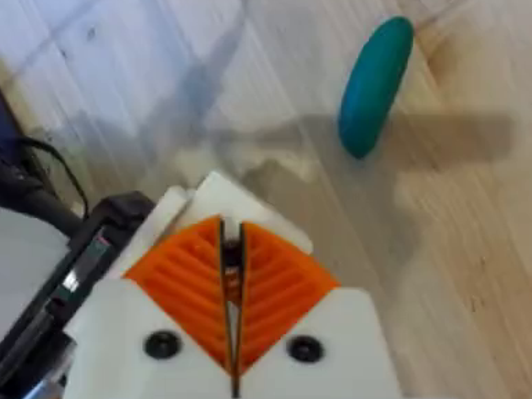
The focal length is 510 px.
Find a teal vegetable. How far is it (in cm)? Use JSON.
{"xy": [375, 87], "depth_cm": 31.8}
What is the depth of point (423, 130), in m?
0.345
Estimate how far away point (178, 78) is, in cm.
37.0
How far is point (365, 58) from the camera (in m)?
0.320
